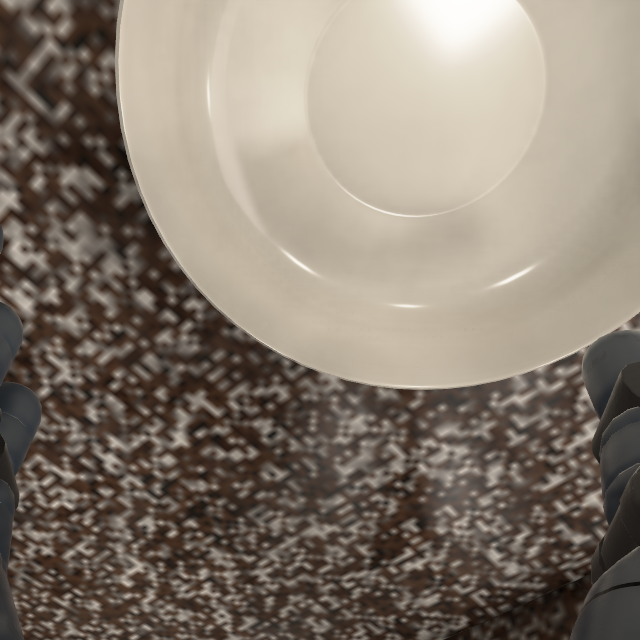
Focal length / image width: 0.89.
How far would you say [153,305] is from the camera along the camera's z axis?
27.0 centimetres

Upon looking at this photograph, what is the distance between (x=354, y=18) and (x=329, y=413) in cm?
18.1

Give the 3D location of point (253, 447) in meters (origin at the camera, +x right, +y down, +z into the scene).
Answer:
(-0.036, 0.069, 0.311)

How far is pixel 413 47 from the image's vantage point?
8.16 inches

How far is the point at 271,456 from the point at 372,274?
0.417 ft

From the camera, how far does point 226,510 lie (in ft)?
1.099

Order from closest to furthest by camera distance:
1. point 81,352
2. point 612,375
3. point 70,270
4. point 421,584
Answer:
point 612,375 → point 70,270 → point 81,352 → point 421,584

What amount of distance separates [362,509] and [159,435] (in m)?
0.122

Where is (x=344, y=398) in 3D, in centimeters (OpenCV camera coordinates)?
(1.2, 4.0, 29.3)

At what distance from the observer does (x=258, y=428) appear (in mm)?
304

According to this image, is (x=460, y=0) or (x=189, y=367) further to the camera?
(x=189, y=367)

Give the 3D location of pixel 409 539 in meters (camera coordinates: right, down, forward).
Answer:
(0.053, 0.130, 0.342)

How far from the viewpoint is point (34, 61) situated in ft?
0.723

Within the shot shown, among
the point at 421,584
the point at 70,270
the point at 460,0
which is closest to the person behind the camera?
the point at 460,0

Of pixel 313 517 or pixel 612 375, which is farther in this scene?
pixel 313 517

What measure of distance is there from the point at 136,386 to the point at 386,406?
128 mm

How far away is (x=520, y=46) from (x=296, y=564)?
30.3cm

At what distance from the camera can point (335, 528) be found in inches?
13.36

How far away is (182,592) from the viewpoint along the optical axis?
37.3 cm

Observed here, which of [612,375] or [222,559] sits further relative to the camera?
[222,559]

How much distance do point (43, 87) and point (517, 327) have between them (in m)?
0.208

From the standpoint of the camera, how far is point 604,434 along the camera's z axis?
11.3 centimetres

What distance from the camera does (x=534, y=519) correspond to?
13.00 inches
